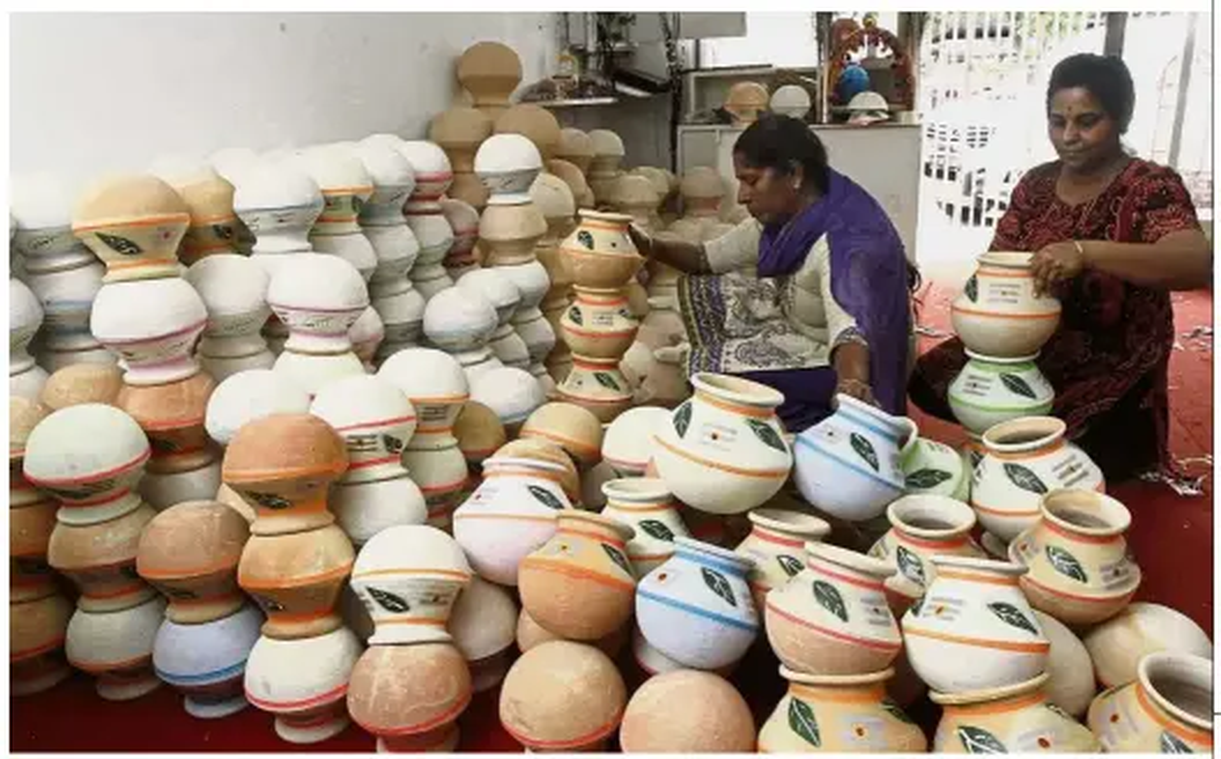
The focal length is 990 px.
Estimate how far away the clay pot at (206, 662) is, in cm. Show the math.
Edges: (207, 621), (207, 719)
Real span: about 18.7 cm
Span in pixels = 719 - 621 = 98 px
Distance from the camera = focal length * real span / span in pixels = 990 * 18.7 / 98 = 188.9 cm
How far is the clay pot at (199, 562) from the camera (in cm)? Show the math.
Edges: (194, 500), (194, 624)
Real span: about 22.9 cm
Span in pixels = 624 - 500 = 124 px
Distance from the camera = focal length * real span / span in pixels = 990 * 22.9 / 124 = 182.8 cm
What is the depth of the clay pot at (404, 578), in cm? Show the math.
Edges: (349, 582), (470, 581)
Real span: about 21.5 cm
Span in pixels = sqrt((470 - 349)^2 + (582 - 581)^2) = 121 px
Distance from the camera = focal length * real span / span in pixels = 990 * 21.5 / 121 = 175.9 cm
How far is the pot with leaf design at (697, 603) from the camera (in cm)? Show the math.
Edges: (697, 540), (697, 670)
Real span: about 21.7 cm
Span in pixels = 670 - 540 = 130 px
Distance from the camera = focal length * real span / span in pixels = 990 * 21.7 / 130 = 165.3 cm
